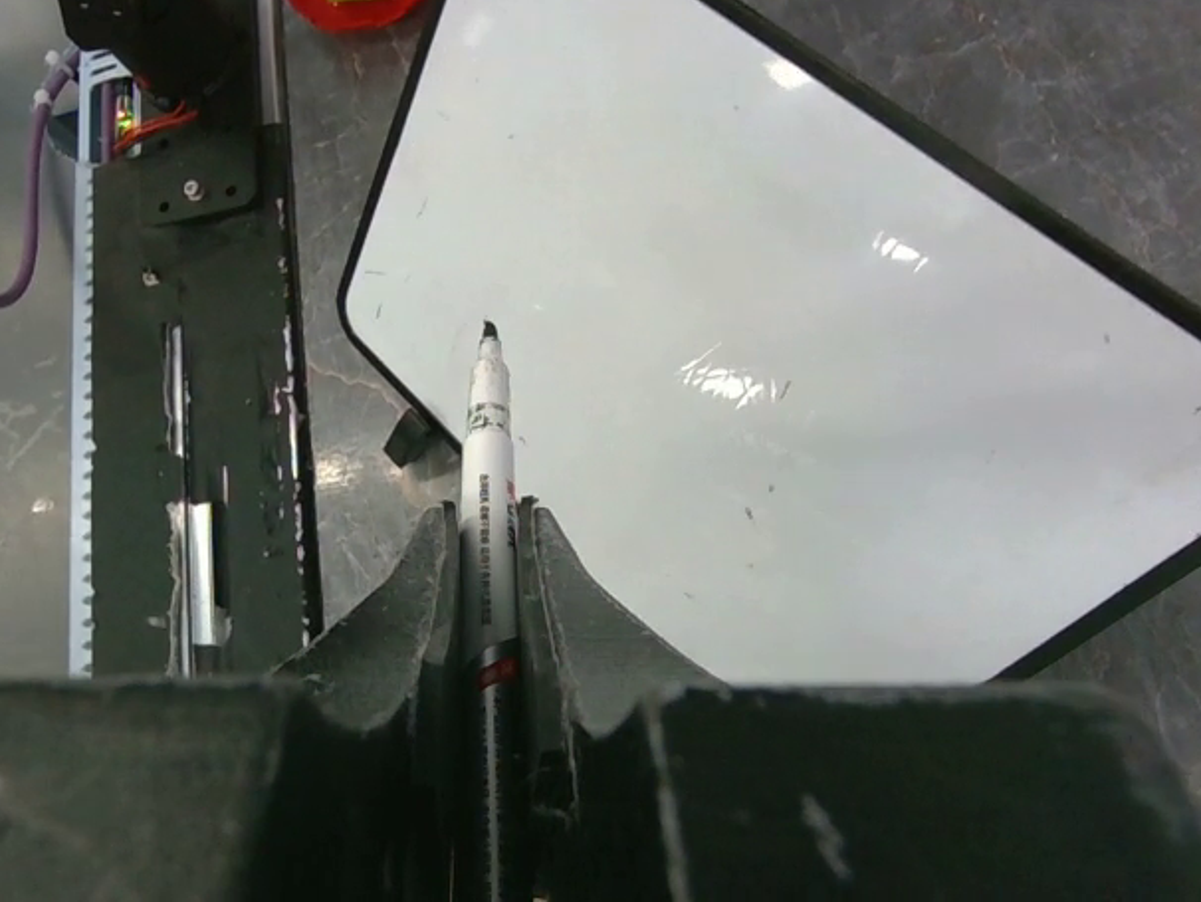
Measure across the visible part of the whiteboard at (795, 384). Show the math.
True span ≈ 29.4 cm
Opposite edges: (398, 120), (1128, 606)
Span in pixels = √((1128 − 398)² + (606 − 120)²) = 877 px
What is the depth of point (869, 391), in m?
0.255
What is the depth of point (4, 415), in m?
0.465
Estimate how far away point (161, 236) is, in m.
0.470
